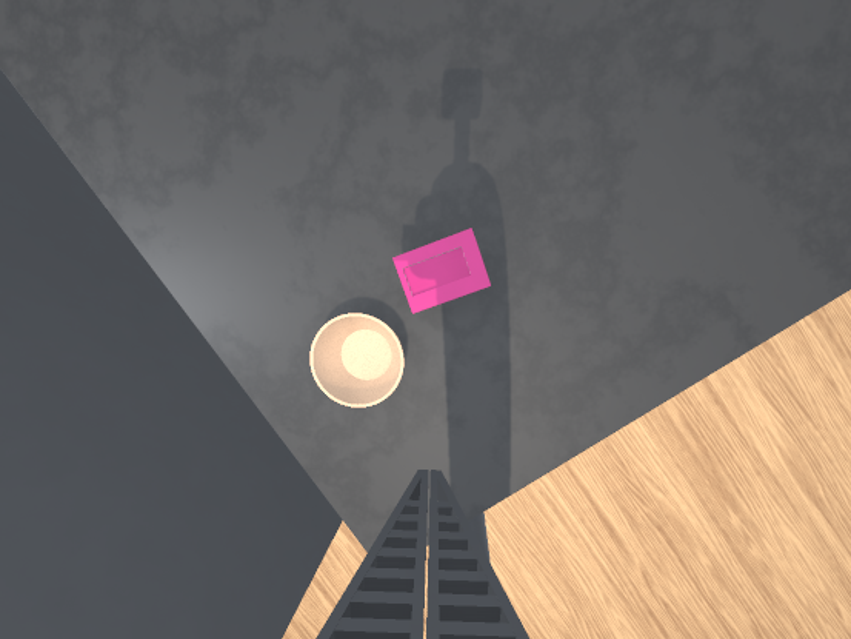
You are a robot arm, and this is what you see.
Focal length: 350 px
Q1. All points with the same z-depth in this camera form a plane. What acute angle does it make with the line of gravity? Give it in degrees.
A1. 84

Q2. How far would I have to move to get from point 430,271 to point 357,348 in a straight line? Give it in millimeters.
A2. 150

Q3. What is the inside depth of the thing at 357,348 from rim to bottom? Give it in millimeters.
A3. 45

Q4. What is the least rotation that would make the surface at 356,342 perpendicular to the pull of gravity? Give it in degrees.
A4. 1

